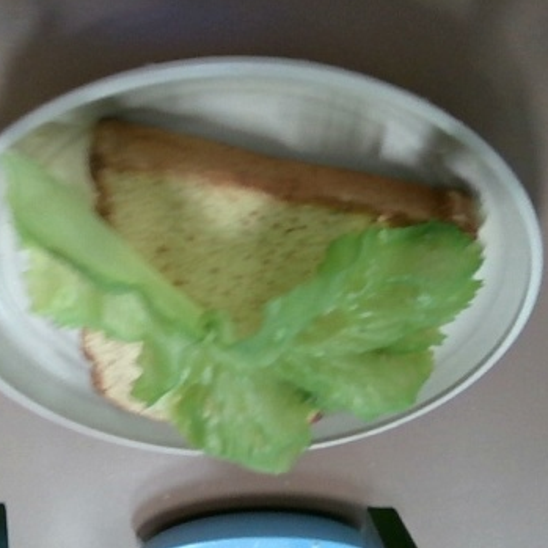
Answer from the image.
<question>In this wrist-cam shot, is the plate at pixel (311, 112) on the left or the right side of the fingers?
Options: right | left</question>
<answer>right</answer>
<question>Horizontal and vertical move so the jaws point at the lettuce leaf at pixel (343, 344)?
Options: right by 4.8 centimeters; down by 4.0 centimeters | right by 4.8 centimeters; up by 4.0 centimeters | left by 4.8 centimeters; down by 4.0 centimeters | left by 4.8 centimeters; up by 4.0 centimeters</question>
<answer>right by 4.8 centimeters; up by 4.0 centimeters</answer>
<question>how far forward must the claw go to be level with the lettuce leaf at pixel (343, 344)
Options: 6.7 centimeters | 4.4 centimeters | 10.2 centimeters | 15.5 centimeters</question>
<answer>4.4 centimeters</answer>
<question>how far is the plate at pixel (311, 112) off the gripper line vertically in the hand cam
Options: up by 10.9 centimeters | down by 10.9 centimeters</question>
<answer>up by 10.9 centimeters</answer>
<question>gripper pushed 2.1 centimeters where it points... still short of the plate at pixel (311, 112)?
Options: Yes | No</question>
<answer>No</answer>
